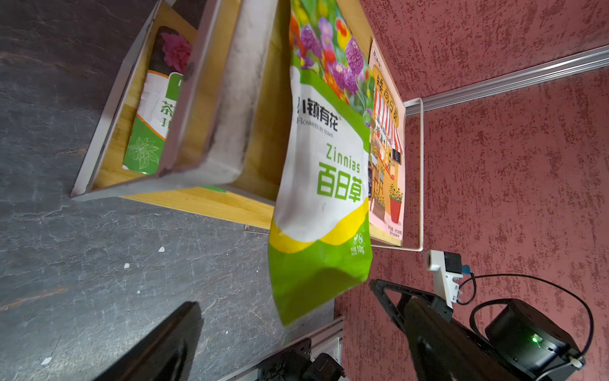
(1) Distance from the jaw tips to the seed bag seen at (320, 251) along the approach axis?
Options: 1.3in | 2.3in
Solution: 1.3in
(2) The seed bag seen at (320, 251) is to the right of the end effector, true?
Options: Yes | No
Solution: Yes
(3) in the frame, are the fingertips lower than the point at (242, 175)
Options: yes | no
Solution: yes
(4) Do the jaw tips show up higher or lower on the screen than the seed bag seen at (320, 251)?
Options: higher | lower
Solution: lower
